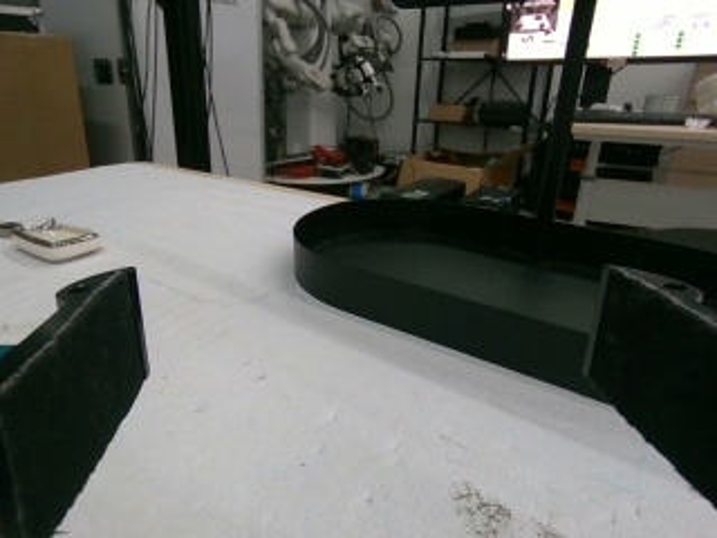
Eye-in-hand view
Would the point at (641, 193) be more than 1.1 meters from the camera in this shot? yep
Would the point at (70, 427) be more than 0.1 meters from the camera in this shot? nope
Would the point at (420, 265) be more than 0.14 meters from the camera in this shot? yep
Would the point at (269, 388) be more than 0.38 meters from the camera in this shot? nope
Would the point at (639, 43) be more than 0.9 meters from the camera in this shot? yep
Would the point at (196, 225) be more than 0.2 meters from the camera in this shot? yep
